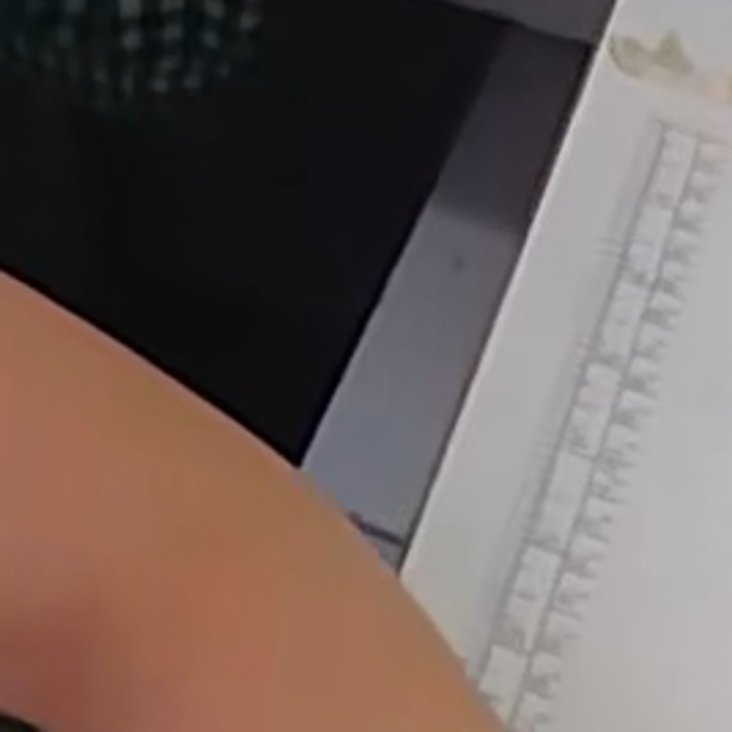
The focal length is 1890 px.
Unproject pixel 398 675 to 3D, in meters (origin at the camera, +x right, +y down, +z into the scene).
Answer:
(0.006, 0.054, 0.328)

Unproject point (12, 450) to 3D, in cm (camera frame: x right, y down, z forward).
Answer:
(-6.1, 1.5, 32.5)

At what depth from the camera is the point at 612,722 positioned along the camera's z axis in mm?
389

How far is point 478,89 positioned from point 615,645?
0.392 m

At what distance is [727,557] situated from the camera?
0.417m

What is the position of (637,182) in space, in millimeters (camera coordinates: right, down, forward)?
(67, -46, 467)

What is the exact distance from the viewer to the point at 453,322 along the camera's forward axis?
2.422ft

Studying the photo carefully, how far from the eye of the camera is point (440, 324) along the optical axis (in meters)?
0.738

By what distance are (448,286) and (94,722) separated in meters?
0.429

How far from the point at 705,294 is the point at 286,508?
0.148m

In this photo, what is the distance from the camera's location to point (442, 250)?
0.763m

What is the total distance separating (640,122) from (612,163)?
13mm

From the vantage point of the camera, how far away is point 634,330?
0.436 metres

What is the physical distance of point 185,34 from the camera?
0.764 m

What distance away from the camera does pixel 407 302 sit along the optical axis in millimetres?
743

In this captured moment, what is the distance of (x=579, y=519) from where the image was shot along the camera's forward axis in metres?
0.411
